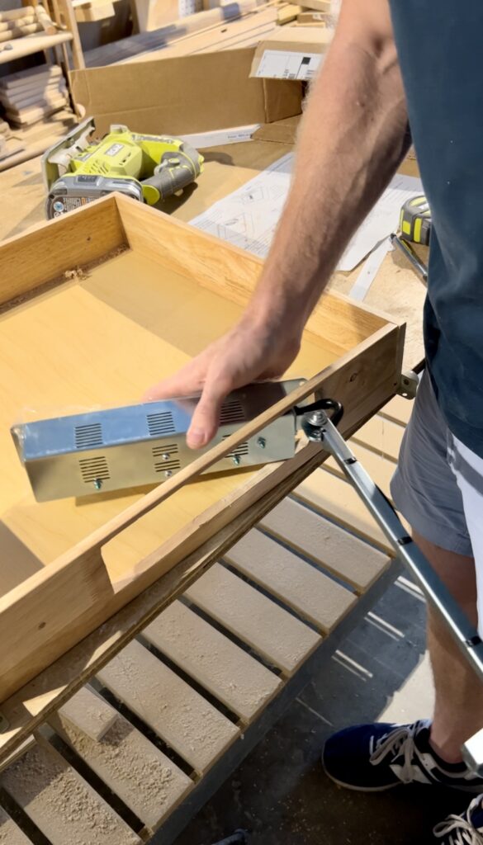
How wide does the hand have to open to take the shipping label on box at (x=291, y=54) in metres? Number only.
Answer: 0.10
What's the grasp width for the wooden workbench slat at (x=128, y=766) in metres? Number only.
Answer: 0.08
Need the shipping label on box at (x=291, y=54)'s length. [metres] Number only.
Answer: 0.15
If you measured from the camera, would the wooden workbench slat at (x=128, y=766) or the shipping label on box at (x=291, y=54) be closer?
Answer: wooden workbench slat
